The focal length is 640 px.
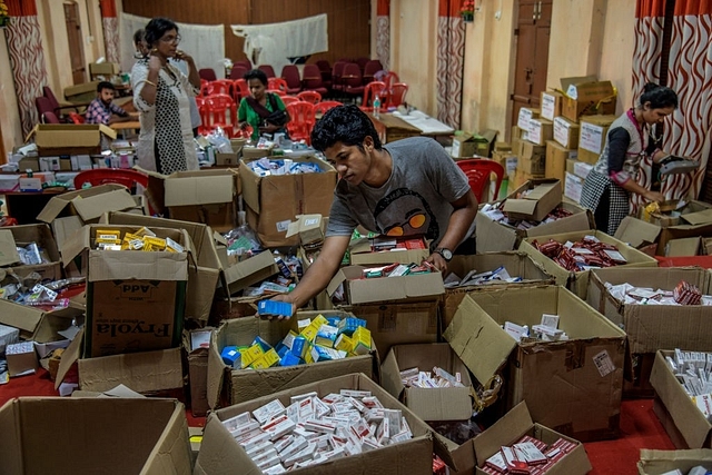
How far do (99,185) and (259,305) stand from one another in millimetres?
2652

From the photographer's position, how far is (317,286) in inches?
97.3

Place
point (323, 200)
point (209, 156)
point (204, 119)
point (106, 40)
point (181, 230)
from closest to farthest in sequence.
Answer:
point (181, 230), point (323, 200), point (209, 156), point (204, 119), point (106, 40)

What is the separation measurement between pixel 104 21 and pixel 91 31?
1041 millimetres

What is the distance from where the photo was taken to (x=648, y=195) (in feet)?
12.7

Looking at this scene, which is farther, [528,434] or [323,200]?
[323,200]

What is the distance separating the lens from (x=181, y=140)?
4352mm

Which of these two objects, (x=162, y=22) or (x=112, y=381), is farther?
(x=162, y=22)

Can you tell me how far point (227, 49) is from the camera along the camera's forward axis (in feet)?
49.7

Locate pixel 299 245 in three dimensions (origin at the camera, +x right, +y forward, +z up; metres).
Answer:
(-0.30, 3.47, -0.04)

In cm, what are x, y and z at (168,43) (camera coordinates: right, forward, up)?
(-118, 404, 122)

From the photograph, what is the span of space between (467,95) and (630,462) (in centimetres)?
817

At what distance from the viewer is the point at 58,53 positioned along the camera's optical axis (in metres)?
9.88

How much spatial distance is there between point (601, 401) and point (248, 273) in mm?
1668

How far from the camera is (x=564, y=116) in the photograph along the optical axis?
603 centimetres

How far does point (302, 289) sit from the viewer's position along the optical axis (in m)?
2.43

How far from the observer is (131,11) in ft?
47.9

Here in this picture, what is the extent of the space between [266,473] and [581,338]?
1154 mm

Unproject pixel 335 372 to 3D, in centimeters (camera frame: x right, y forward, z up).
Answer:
(-7, 204, -43)

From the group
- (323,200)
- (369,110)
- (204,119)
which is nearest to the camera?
(323,200)

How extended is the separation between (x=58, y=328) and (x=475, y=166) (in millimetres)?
3105

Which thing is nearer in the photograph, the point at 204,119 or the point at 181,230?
the point at 181,230

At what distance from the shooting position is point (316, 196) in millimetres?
3914
